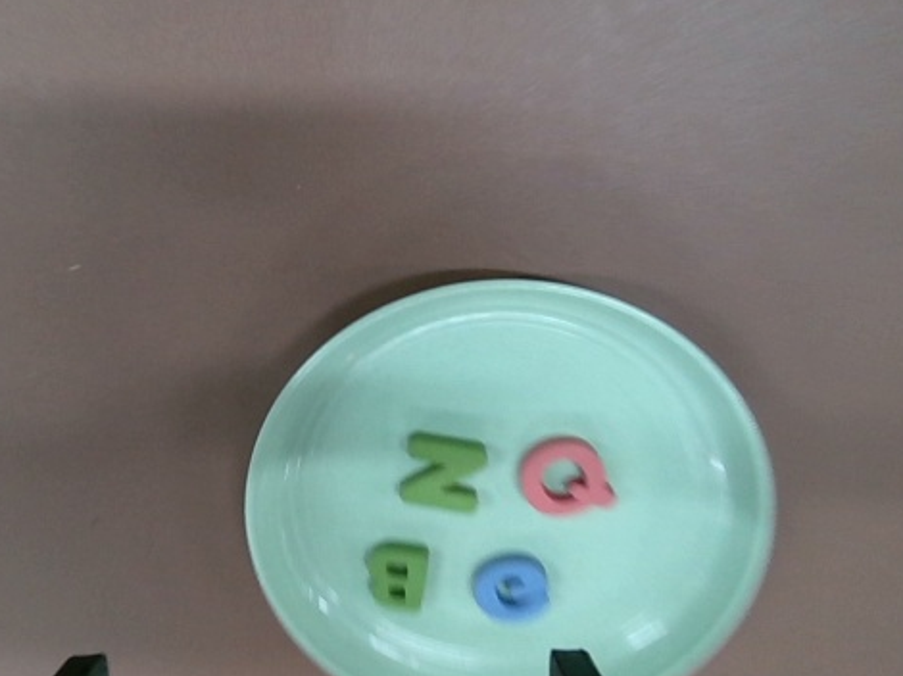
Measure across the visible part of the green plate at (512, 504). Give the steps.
True size ~ 19.7 cm
Edges: (255, 568), (762, 444)
Apparent size = sqrt((762 - 255)**2 + (568 - 444)**2) = 522 px
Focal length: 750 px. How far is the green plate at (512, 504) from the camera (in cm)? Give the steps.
Depth = focal length * true size / apparent size = 750 * 19.7 / 522 = 28.3 cm
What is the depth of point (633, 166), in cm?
25.6
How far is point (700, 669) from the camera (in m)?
0.328
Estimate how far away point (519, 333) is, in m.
0.277
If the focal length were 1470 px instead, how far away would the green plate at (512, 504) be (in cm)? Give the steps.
Depth = focal length * true size / apparent size = 1470 * 19.7 / 522 = 55.5 cm
